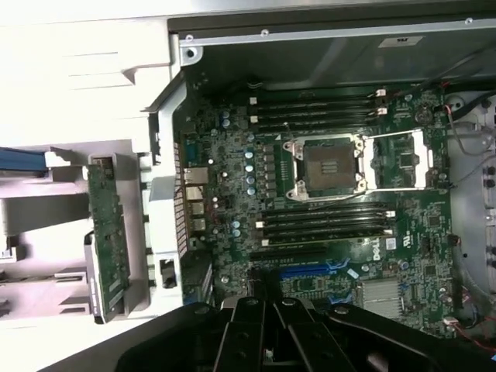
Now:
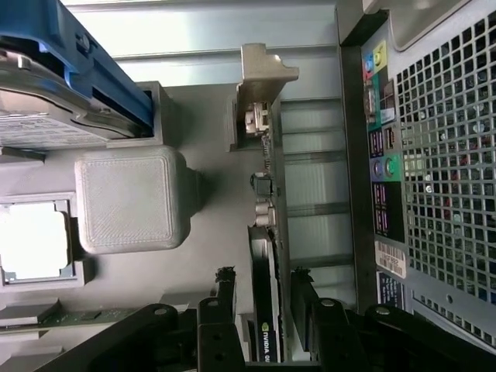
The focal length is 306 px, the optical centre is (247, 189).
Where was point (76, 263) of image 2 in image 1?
[12, 248]
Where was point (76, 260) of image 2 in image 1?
[12, 247]
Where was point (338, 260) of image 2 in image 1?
hidden
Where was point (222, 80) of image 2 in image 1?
[104, 137]
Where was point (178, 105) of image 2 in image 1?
[75, 154]
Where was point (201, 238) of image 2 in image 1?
hidden
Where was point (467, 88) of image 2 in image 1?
hidden
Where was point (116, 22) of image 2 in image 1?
[41, 102]
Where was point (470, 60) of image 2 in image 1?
hidden
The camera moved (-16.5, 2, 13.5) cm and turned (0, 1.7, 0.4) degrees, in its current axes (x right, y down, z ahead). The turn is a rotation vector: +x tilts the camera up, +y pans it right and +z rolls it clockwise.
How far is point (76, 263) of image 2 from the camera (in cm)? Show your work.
Match in image 1: (12, 248)
Lens distortion: small
Without the rotation = (12, 248) rotated by (0, -1.7, -0.4) degrees = (-2, 251)
Parallax in x = -2 − 76 = -78 px
Pixels from centre = -2 − 247 = -249 px
Depth = (focal length × move right − pixels from centre × move ahead) ÷ parallax = (306 × (-16.5) − (-249) × 13.5) ÷ (-78) = (-5049 − (-3361.5)) ÷ (-78) = -1687.5 ÷ (-78) = 21.6 cm
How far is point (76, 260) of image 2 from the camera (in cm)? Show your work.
Match in image 1: (12, 247)
Lens distortion: small
Without the rotation = (12, 247) rotated by (0, -1.7, -0.4) degrees = (-2, 250)
Parallax in x = -2 − 76 = -78 px
Pixels from centre = -2 − 247 = -249 px
Depth = (focal length × move right − pixels from centre × move ahead) ÷ parallax = (306 × (-16.5) − (-249) × 13.5) ÷ (-78) = (-5049 − (-3361.5)) ÷ (-78) = -1687.5 ÷ (-78) = 21.6 cm
